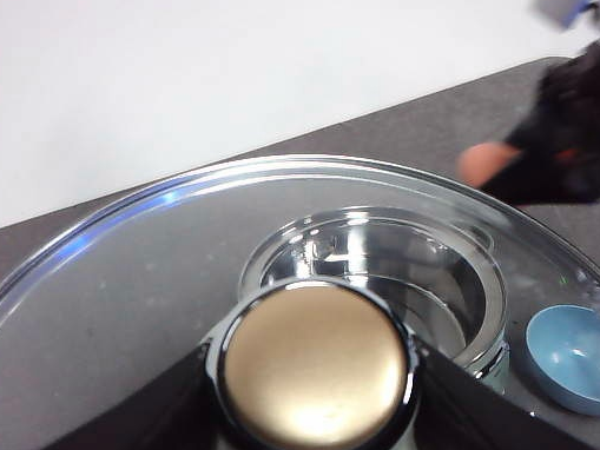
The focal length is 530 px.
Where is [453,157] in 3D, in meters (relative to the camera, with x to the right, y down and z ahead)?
(0.248, -0.110, 0.865)

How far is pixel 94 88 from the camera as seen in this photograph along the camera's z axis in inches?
30.88

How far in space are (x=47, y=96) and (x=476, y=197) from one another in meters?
0.715

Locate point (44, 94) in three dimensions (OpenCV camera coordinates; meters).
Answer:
(-0.353, -0.179, 0.759)

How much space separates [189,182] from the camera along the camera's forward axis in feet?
0.679

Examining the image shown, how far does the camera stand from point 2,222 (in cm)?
83.1

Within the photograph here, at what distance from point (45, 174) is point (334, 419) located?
2.728 feet

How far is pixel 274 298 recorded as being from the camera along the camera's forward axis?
0.110 m

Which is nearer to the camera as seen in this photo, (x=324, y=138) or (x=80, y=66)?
(x=80, y=66)

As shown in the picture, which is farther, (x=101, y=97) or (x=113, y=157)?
(x=113, y=157)

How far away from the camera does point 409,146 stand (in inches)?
35.66

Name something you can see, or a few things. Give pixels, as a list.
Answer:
- glass lid (105, 304)

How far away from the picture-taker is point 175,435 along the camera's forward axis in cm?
9.4

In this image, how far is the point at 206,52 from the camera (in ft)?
2.715

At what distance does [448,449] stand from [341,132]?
2.944 ft

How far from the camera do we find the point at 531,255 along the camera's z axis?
0.625ft

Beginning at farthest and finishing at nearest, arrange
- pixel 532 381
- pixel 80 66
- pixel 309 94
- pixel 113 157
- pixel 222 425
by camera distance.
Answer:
1. pixel 309 94
2. pixel 113 157
3. pixel 80 66
4. pixel 532 381
5. pixel 222 425

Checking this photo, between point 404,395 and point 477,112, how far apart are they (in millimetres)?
961
